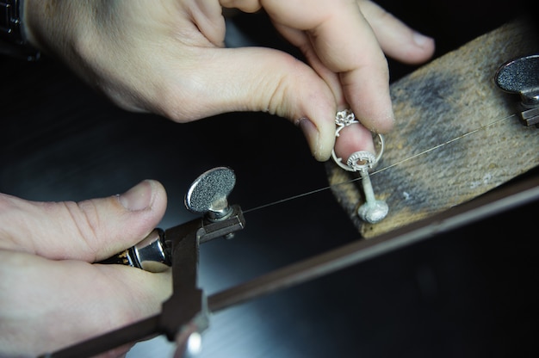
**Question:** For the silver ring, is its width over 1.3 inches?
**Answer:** no

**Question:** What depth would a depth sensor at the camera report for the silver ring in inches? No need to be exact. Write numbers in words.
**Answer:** fourteen inches

